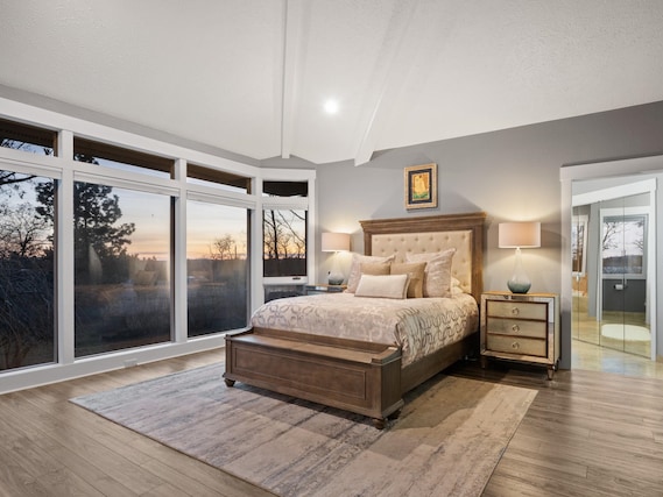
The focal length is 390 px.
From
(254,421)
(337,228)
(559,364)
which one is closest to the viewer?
(254,421)

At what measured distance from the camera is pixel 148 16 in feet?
10.0

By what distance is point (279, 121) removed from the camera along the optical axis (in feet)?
15.9

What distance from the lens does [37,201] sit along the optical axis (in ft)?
12.4

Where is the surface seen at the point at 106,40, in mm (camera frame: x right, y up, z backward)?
(-1837, 1707, -3227)

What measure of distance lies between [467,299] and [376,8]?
297 cm

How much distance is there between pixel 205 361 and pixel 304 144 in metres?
3.12

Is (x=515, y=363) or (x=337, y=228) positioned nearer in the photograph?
(x=515, y=363)

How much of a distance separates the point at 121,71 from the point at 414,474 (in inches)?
158

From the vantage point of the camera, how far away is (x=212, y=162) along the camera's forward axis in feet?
17.3

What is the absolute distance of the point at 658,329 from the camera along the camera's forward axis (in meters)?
4.36

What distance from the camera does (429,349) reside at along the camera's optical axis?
3229 millimetres

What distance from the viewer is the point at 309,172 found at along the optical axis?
5.96 metres

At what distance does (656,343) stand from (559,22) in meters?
3.80

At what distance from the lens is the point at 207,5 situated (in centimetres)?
296

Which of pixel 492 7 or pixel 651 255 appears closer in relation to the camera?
pixel 492 7

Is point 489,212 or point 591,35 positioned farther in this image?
point 489,212

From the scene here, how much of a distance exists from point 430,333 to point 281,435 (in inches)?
57.2

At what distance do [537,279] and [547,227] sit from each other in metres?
0.59

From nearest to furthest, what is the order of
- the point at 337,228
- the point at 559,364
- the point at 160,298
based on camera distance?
1. the point at 559,364
2. the point at 160,298
3. the point at 337,228

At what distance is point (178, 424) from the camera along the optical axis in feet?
9.02

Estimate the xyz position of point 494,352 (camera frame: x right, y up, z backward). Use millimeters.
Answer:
(1705, -1083, -3973)

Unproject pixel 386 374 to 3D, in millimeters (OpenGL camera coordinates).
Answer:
(382, -873, -2666)
